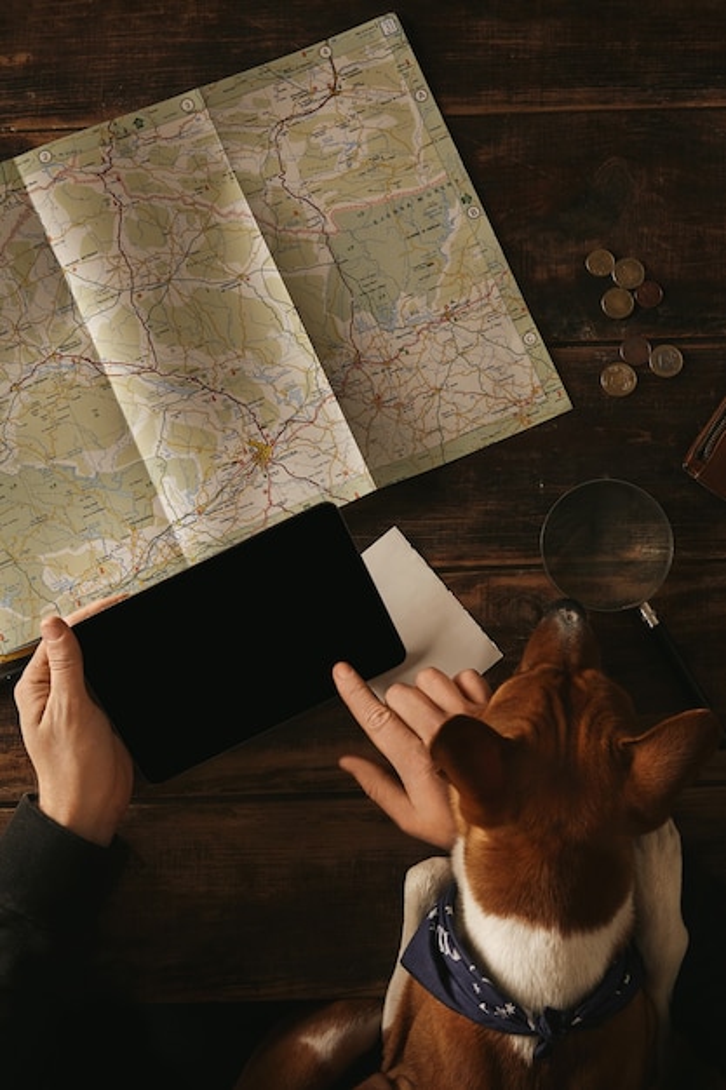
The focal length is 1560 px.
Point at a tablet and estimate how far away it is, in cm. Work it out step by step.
Position in the image: (235, 641)
Endpoints: (107, 711), (368, 575)
Size in the image = √((368 − 107)² + (711 − 575)²) = 294 px
Actual size ≈ 19.6 cm
Depth = focal length × actual size / size in the image = 1560 × 19.6 / 294 = 104.0 cm
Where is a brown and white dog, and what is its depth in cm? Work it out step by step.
Position in the image: (531, 899)
Endpoints: (437, 1087), (629, 700)
Size in the image = √((629 − 437)² + (1087 − 700)²) = 432 px
Actual size ≈ 26.1 cm
Depth = focal length × actual size / size in the image = 1560 × 26.1 / 432 = 94.2 cm
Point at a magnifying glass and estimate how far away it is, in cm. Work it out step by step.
Position in the image: (613, 556)
Endpoints: (571, 490), (707, 706)
Size in the image = √((707 − 571)² + (706 − 490)²) = 255 px
Actual size ≈ 17.7 cm
Depth = focal length × actual size / size in the image = 1560 × 17.7 / 255 = 108.3 cm
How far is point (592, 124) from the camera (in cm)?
111.6
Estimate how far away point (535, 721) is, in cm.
94.9
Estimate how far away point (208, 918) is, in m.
1.08
